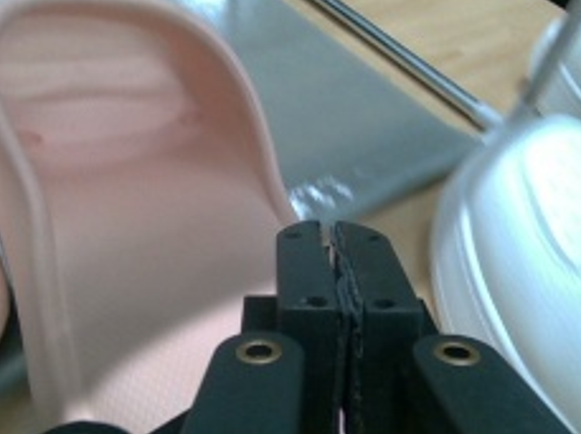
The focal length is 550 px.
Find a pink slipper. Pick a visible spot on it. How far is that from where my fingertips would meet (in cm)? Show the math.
Where the fingertips would meet: pixel (340, 286), depth ≈ 11.2 cm
Pink slipper: pixel (117, 135), depth ≈ 19.9 cm
Ahead = object depth − fingertip depth = 19.9 − 11.2 = 8.7 cm
Right of the fingertips ≈ -7.3 cm
Down from the fingertips ≈ -5.3 cm
Total distance = √(ahead² + right² + down²) = √(8.7² + (-7.3)² + (-5.3)²) = 12.5 cm
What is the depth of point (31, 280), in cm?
15.9
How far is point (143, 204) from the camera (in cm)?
18.3
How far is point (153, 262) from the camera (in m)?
0.171
